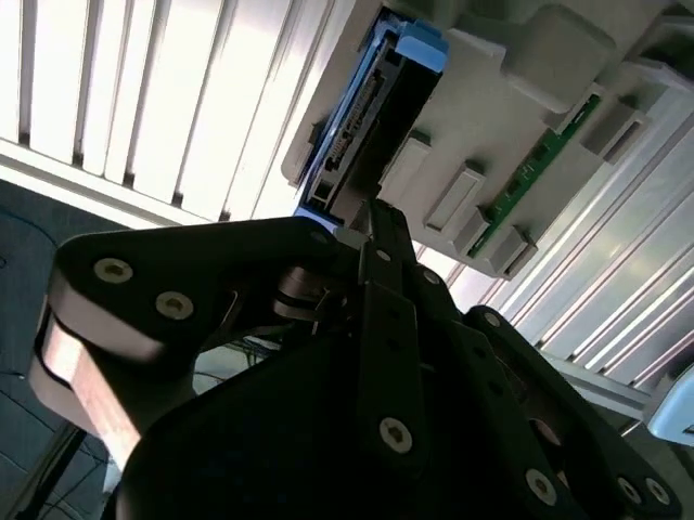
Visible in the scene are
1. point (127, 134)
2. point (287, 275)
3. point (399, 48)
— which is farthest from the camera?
point (127, 134)

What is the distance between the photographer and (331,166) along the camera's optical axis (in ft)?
0.541

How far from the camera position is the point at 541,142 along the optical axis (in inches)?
11.71

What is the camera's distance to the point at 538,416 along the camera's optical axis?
101mm

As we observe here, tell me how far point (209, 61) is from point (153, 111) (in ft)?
0.190

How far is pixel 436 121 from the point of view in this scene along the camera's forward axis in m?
0.297

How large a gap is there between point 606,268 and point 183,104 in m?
0.364

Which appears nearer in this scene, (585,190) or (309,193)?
(309,193)

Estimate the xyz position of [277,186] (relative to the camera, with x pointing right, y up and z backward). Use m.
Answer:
(-0.054, 0.056, -0.338)

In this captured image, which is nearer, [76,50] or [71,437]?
[76,50]

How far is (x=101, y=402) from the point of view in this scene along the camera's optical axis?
0.237 ft

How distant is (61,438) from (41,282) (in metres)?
0.695

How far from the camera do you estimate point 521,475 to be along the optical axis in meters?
0.067

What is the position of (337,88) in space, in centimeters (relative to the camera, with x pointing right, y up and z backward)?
(-0.6, 11.4, -28.8)

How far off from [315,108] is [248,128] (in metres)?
0.053

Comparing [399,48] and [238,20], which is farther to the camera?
[238,20]

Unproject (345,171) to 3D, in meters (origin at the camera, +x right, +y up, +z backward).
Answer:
(0.000, 0.033, -0.166)

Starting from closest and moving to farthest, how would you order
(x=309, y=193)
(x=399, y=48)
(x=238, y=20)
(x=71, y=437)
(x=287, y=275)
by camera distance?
(x=287, y=275), (x=399, y=48), (x=309, y=193), (x=238, y=20), (x=71, y=437)

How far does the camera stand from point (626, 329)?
399mm

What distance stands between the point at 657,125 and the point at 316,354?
33.2 centimetres

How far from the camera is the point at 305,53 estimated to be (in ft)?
0.933

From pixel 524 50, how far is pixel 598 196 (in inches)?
8.75

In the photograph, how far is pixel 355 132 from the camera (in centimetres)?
15.8
